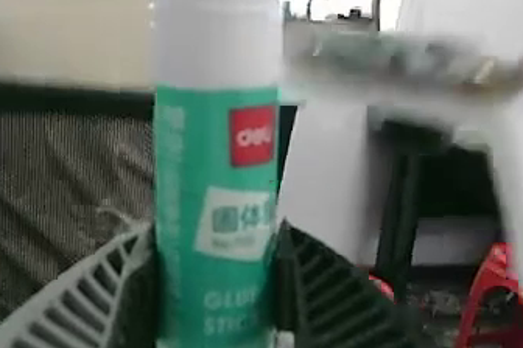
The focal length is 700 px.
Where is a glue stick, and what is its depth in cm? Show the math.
Position in the image: (217, 13)
Opposite edges: (156, 201), (274, 201)
Apparent span = 274 - 156 = 118 px
True span ≈ 2.1 cm
Depth = focal length × true span / apparent span = 700 × 2.1 / 118 = 12.5 cm
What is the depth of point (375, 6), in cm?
227.7
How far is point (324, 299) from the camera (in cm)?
10.7
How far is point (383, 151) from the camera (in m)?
2.37
